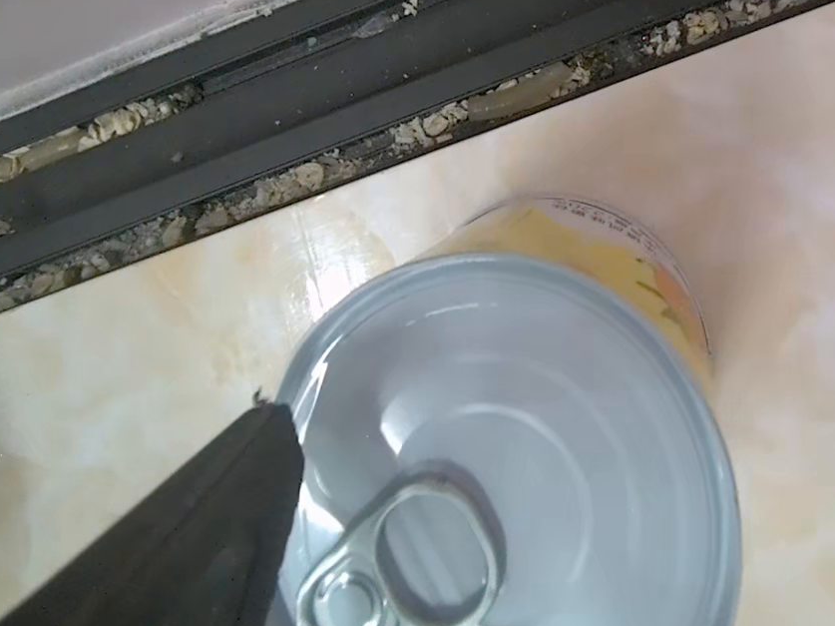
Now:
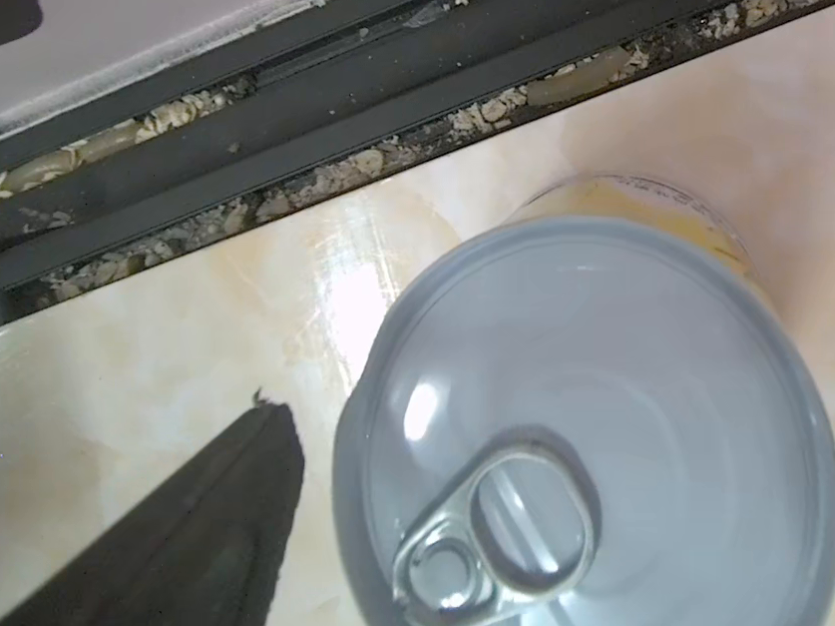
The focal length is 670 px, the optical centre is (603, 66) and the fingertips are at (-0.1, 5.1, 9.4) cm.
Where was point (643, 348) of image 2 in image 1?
[548, 384]
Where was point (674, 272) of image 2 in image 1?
[580, 308]
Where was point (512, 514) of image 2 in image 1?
[417, 549]
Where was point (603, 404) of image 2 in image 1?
[508, 440]
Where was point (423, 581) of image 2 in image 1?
[327, 615]
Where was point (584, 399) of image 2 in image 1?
[489, 435]
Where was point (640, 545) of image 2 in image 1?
[545, 581]
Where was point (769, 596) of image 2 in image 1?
out of view
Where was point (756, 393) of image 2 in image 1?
[660, 429]
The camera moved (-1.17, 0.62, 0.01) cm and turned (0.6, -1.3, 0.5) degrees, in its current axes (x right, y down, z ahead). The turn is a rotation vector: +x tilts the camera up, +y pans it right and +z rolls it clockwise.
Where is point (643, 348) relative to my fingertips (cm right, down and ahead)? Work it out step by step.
Match in image 1: (548, 384)
Lens distortion: small
Corrected for the turn = (548, 384) rotated by (-0.6, 1.3, -0.5) degrees = (566, 393)
Shift in x = 566 - 643 = -77 px
Pixels from centre = 566 - 603 = -37 px
Depth = (focal length * move right - pixels from centre * move ahead) / shift = (670 * (-1.17) - (-37) * 0.01) / (-77) = (-783.9 - (-0.37)) / (-77) = -783.53 / (-77) = 10.2 cm
Right of the camera ≈ 0.6 cm
Down from the camera ≈ 4.0 cm
From the fingertips = (right, down, depth) - fingertips = (0.6, 4.0, 10.2) - (-0.1, 5.1, 9.4) = (0.7, -1.1, 0.8) cm
Between the fingers? maybe
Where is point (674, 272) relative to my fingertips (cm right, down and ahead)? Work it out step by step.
Match in image 1: (580, 308)
Lens distortion: small
Corrected for the turn = (580, 308) rotated by (-0.6, 1.3, -0.5) degrees = (597, 316)
Shift in x = 597 - 674 = -77 px
Pixels from centre = 597 - 603 = -6 px
Depth = (focal length * move right - pixels from centre * move ahead) / shift = (670 * (-1.17) - (-6) * 0.01) / (-77) = (-783.9 - (-0.06)) / (-77) = -783.84 / (-77) = 10.2 cm
Right of the camera ≈ 1.1 cm
Down from the camera ≈ 2.9 cm
From the fingertips = (right, down, depth) - fingertips = (1.1, 2.9, 10.2) - (-0.1, 5.1, 9.4) = (1.2, -2.2, 0.8) cm
Between the fingers? no
